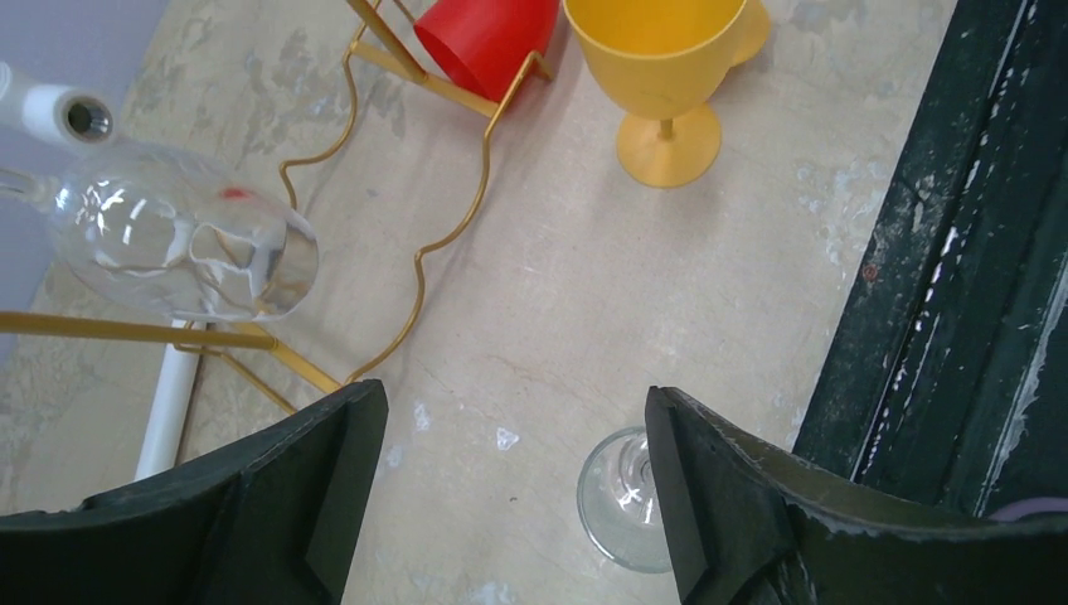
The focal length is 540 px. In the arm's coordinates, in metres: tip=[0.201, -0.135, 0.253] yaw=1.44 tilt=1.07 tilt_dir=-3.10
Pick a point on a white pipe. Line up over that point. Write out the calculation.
White pipe: pixel (165, 427)
Spot straight below the gripper: (632, 408)
Error right in the picture ~ -0.385 m
Error up in the picture ~ -0.016 m
Picture right, in the arm's axes = (cos(yaw), sin(yaw)) = (cos(1.44), sin(1.44)) = (0.130, 0.991)
Picture up, in the arm's axes = (-sin(yaw), cos(yaw)) = (-0.991, 0.130)
Move = error right * picture right + error up * picture up = -0.385 * (0.130, 0.991) + (-0.016) * (-0.991, 0.130) = (-0.034, -0.384) m
New position = tip + move = (0.201, -0.135) + (-0.034, -0.384) = (0.167, -0.519) m
Distance to move = sqrt((-0.034)**2 + (-0.384)**2) = 0.386 m
Lined up to begin with (within 0.02 m)? 0.386 >= 0.02, so no
